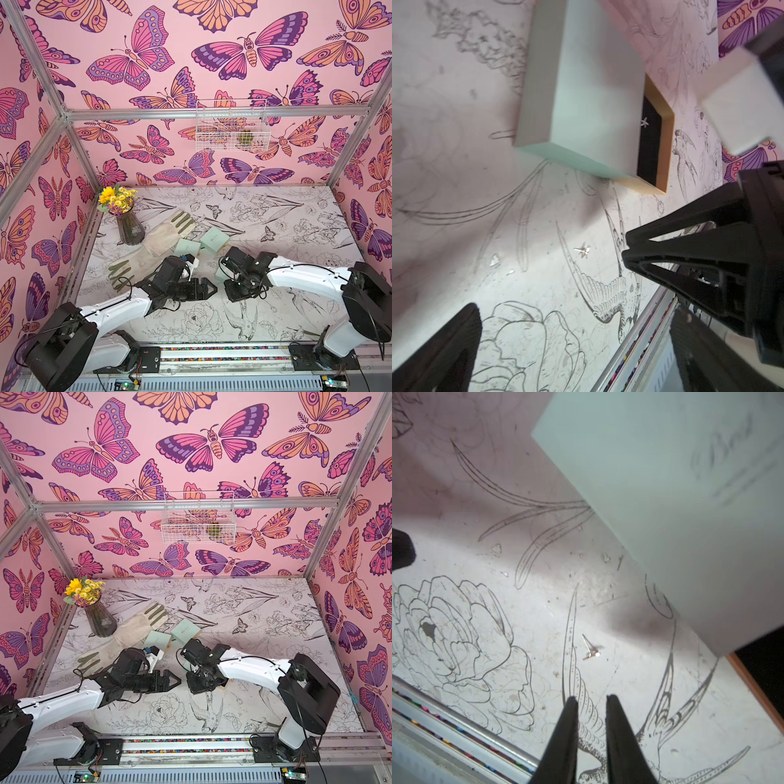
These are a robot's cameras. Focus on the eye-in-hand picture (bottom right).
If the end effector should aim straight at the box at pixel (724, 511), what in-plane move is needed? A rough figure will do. right by 1 inch, then up by 3 inches
